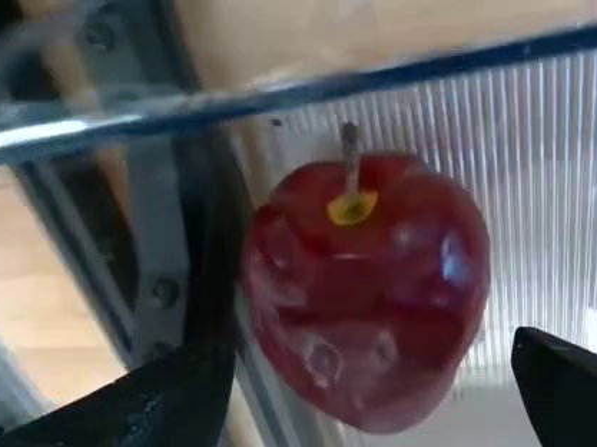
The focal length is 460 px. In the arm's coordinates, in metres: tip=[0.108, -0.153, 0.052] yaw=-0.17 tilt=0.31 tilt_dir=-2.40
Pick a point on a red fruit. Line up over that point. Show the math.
Red fruit: pixel (367, 292)
Where the gripper would land: (375, 326)
Offset right in the image ≈ -0.002 m
Offset up in the image ≈ 0.008 m
Image right, in the arm's axes = (cos(yaw), sin(yaw)) = (cos(-0.17), sin(-0.17)) = (0.986, -0.169)
Image up, in the arm's axes = (-sin(yaw), cos(yaw)) = (0.169, 0.986)
Move = offset right * image right + offset up * image up = -0.002 * (0.986, -0.169) + 0.008 * (0.169, 0.986) = (-0.001, 0.008) m
New position = tip + move = (0.108, -0.153) + (-0.001, 0.008) = (0.107, -0.145) m
Length of the move = sqrt((-0.001)^2 + 0.008^2) = 0.008 m
Already lined up (within 0.02 m)? 0.008 < 0.02, so yes
